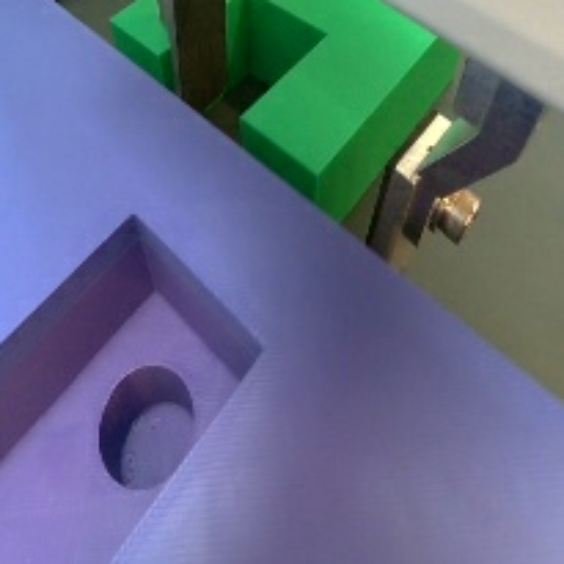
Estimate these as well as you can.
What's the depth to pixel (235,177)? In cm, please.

8.5 centimetres.

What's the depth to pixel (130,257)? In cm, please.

8.6 centimetres.

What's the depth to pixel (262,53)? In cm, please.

17.8 centimetres.

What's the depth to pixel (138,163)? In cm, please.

8.7 centimetres.

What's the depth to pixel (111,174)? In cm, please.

8.6 centimetres.

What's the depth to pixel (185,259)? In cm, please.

7.7 centimetres.

